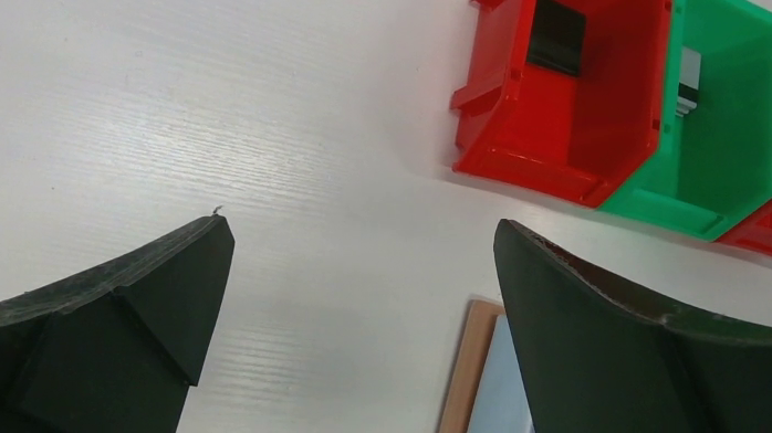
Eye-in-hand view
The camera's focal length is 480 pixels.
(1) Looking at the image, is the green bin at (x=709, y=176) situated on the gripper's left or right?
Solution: right
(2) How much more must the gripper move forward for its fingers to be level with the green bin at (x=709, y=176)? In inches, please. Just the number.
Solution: 7
